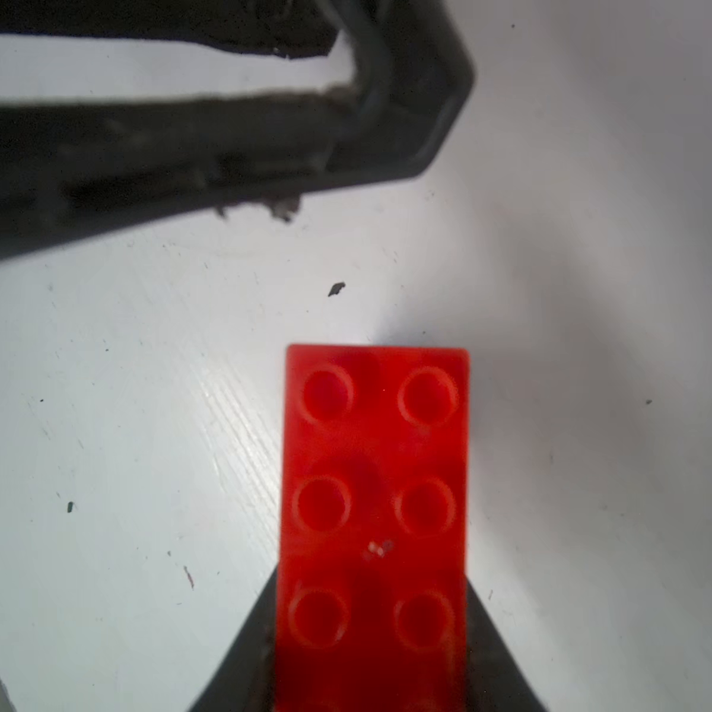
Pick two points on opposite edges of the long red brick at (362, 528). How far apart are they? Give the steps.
Physical span ≈ 3.1 cm
Opposite edges: (280, 528), (465, 529)
Apparent span = √((465 - 280)² + (529 - 528)²) = 185 px
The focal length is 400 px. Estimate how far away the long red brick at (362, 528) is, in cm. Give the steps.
Depth = focal length × physical span / apparent span = 400 × 3.1 / 185 = 6.7 cm
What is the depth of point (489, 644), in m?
0.068
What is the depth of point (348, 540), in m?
0.066
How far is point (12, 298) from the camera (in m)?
0.196
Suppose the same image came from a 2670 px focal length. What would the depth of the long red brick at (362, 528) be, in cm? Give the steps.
Depth = focal length × physical span / apparent span = 2670 × 3.1 / 185 = 44.7 cm
